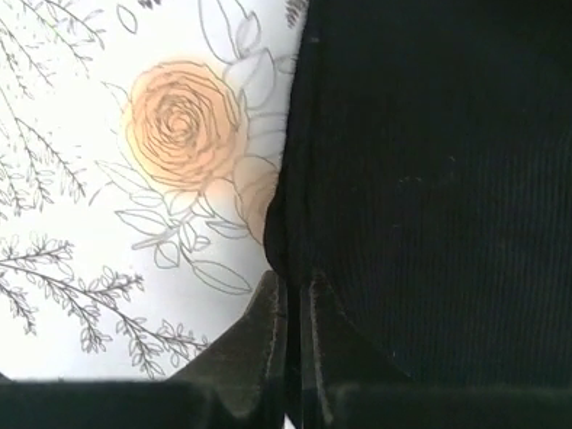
Measure the point at (68, 121) to the point at (224, 416), straight line.
a) 9 inches b) 6 inches
b
From the camera's point of view, how much farther is the point at (192, 89) than the point at (224, 416)? [inches]
5 inches
what depth is the point at (507, 313) at
a) 6 inches b) 3 inches c) 2 inches d) 4 inches
a
i need the depth for the point at (63, 7)
a) 3 inches b) 7 inches
b
does the point at (437, 69) sit closer to the lens than the point at (119, 295) does
a) No b) Yes
b
In this picture, how far from the camera is the point at (68, 121)?
a) 7 inches b) 16 inches
a
What's the straight distance from the point at (192, 89) over to the point at (63, 7)?
a) 1 inch b) 2 inches
b
What's the distance between the point at (119, 295) and the point at (507, 313)?
a) 2 inches b) 10 inches c) 5 inches d) 21 inches
c
